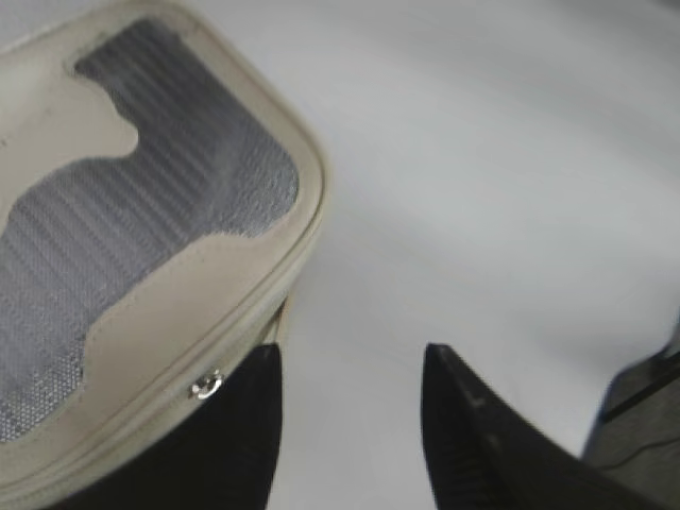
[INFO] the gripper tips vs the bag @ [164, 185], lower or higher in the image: lower
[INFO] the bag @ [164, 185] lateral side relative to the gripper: left
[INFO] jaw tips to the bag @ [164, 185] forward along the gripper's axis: 9.7 centimeters
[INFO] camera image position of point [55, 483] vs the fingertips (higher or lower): lower
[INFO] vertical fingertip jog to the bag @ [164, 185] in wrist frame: up by 2.2 centimeters
